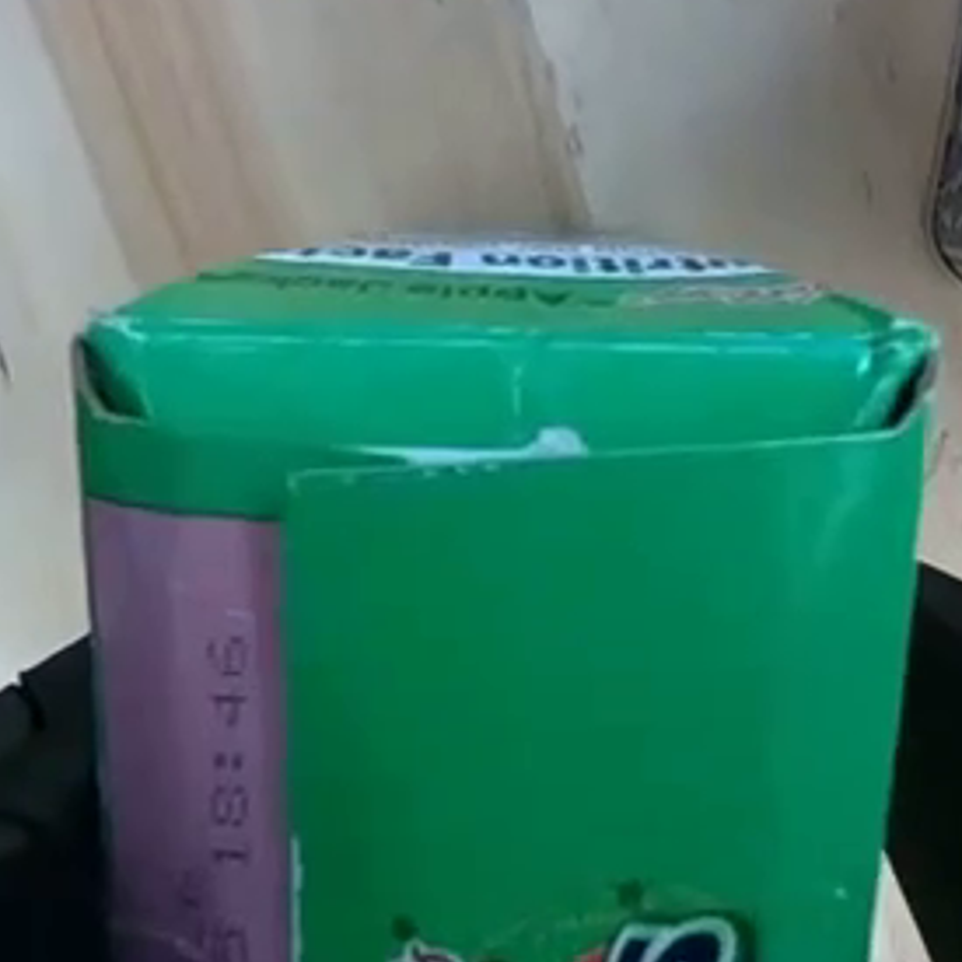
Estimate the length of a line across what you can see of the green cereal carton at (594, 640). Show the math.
Real span ≈ 4.5 cm
Opposite edges: (92, 640), (907, 640)
Span in pixels = 907 - 92 = 815 px
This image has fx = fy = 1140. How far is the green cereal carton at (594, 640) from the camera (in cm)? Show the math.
Depth = focal length × real span / span in pixels = 1140 × 4.5 / 815 = 6.3 cm
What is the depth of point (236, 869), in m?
0.062
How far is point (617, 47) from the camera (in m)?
0.164
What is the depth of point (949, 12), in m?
0.157
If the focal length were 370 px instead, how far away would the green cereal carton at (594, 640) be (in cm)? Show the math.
Depth = focal length × real span / span in pixels = 370 × 4.5 / 815 = 2.0 cm
